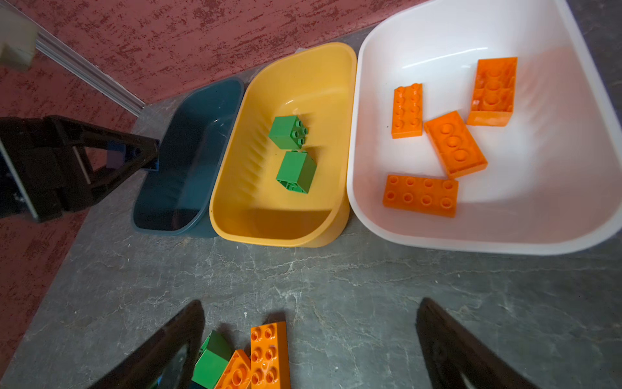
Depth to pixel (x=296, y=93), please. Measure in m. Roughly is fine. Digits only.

0.35

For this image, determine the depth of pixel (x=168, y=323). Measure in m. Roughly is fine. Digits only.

0.08

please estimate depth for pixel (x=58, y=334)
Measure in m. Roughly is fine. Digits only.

0.40

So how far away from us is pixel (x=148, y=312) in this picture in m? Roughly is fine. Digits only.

0.32

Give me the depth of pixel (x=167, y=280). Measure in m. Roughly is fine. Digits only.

0.33

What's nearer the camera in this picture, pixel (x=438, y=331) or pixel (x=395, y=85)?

pixel (x=438, y=331)

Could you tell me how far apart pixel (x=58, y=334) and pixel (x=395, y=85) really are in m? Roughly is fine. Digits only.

0.69

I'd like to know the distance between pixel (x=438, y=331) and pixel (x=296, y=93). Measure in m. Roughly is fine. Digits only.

0.33

